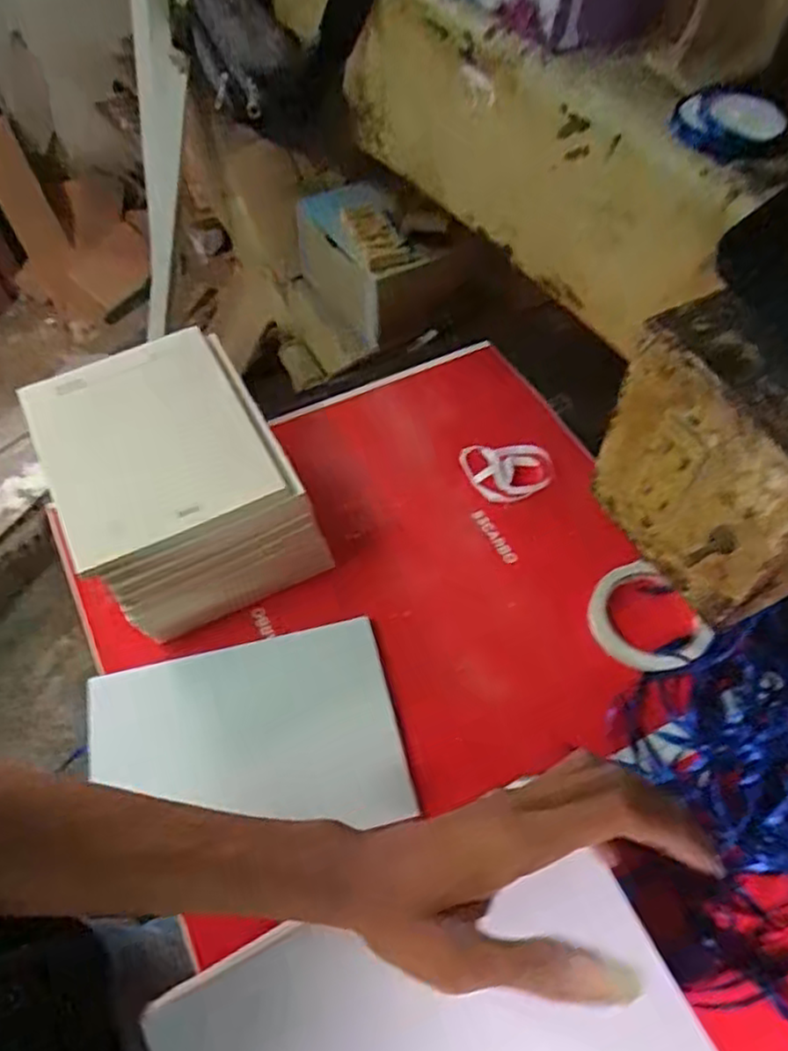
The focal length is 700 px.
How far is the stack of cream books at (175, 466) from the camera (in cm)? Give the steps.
Opposite edges: (115, 355), (223, 616)
Actual size ≈ 25.0 cm
Size in the image = √((223 − 115)² + (616 − 355)²) = 282 px
Distance = focal length × actual size / size in the image = 700 × 25.0 / 282 = 62.1 cm
